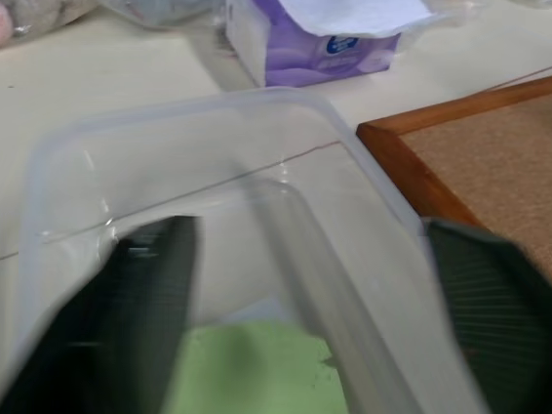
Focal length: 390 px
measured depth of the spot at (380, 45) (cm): 31.0
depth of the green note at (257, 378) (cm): 14.9
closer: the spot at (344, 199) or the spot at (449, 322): spot at (449, 322)
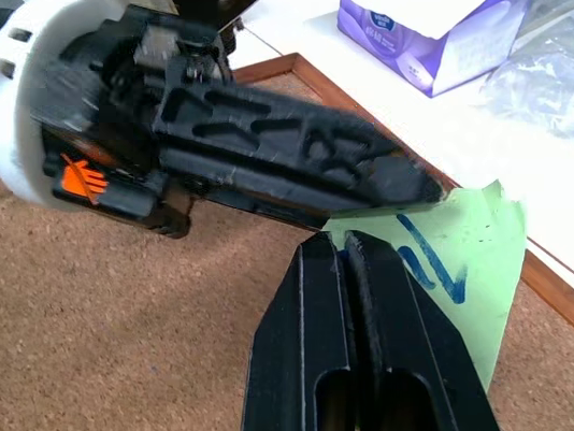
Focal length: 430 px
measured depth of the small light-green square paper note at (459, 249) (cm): 10.6
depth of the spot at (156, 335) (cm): 18.3
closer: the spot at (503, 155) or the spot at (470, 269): spot at (470, 269)
